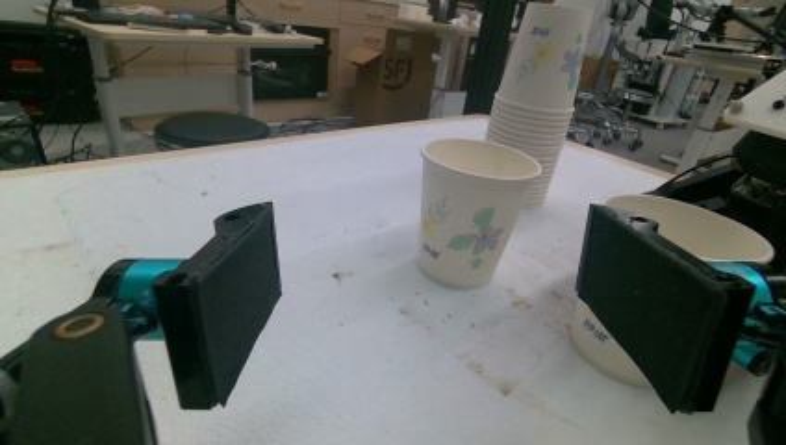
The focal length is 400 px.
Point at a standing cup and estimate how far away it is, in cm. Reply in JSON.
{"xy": [473, 214], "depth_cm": 22.9}
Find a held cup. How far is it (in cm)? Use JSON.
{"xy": [692, 217], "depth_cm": 21.2}
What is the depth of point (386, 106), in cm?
260.0
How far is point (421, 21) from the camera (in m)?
2.427
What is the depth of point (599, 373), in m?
0.211
